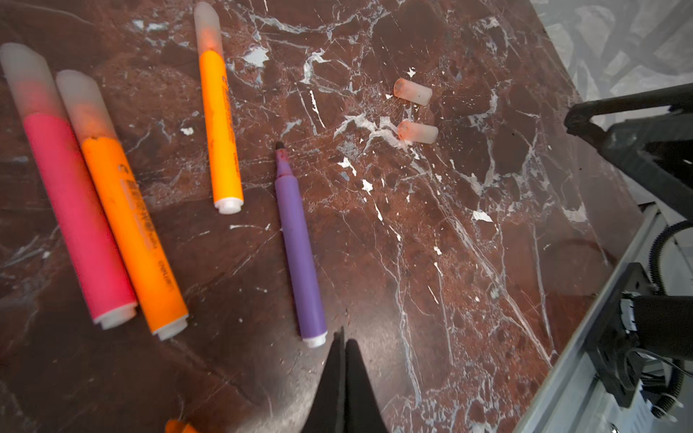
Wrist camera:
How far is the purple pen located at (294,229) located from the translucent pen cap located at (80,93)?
0.126 metres
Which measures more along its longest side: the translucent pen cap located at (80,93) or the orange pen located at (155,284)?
The orange pen
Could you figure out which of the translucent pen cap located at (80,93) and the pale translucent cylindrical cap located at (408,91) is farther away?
The pale translucent cylindrical cap
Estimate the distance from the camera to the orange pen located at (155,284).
0.115 metres
